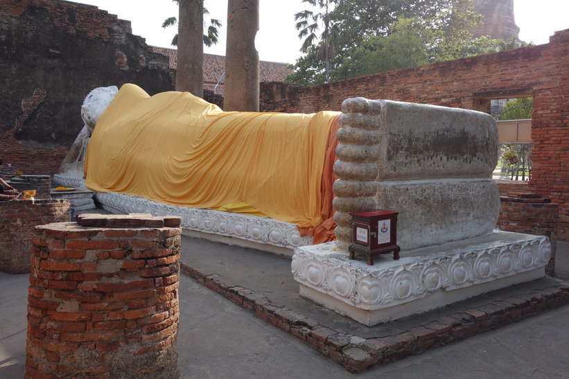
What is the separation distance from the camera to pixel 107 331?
1.96 meters

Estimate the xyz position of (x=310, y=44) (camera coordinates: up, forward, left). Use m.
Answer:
(7.09, 21.25, -1.25)

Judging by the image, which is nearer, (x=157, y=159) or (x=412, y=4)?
(x=157, y=159)

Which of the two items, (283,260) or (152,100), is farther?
(152,100)

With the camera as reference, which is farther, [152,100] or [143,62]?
[143,62]

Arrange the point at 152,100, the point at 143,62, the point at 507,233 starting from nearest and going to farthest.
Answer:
the point at 507,233 → the point at 152,100 → the point at 143,62

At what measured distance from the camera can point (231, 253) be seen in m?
4.72

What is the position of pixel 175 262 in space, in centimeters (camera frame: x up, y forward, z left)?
(-38, 222, 56)

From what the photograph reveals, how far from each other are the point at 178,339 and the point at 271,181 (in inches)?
94.0

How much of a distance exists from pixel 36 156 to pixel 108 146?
5008 millimetres

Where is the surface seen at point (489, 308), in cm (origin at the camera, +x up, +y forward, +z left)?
(-84, 305, -144)

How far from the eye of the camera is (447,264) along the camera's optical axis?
3.07m

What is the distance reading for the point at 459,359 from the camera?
2.54 metres

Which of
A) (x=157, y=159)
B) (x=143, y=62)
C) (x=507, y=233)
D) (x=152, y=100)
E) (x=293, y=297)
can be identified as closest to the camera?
(x=293, y=297)

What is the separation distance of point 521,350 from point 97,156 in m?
7.42

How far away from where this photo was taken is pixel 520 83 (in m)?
6.56

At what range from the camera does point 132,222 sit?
2.12 m

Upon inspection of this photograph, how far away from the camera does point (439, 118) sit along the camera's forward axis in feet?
11.7

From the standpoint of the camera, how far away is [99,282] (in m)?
1.95

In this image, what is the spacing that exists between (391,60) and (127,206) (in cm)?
1299

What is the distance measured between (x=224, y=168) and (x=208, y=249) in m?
1.07

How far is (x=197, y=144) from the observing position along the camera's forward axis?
19.0ft

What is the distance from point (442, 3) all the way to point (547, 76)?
15.5 m
